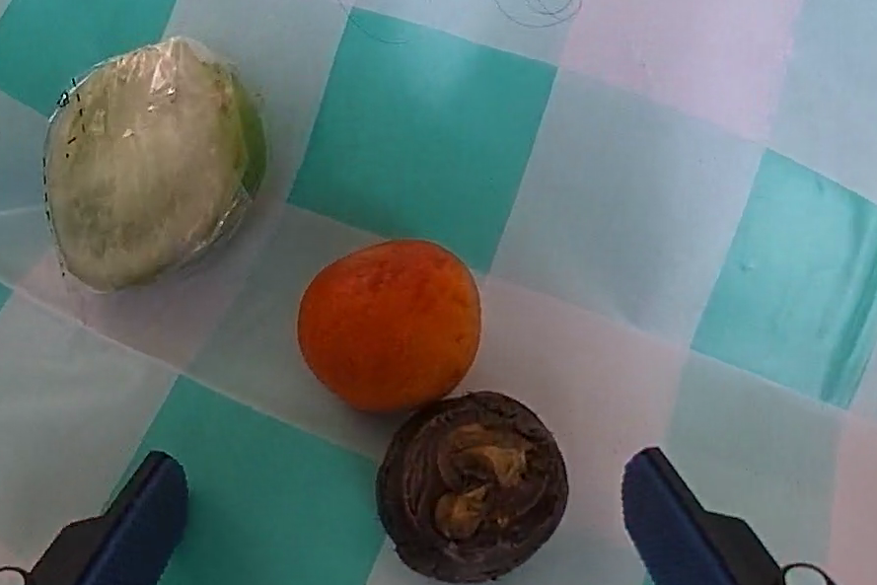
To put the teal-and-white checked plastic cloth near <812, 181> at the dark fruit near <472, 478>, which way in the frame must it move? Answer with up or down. down
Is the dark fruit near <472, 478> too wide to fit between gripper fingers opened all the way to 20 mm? Yes.
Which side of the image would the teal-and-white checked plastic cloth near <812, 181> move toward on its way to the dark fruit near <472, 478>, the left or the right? left
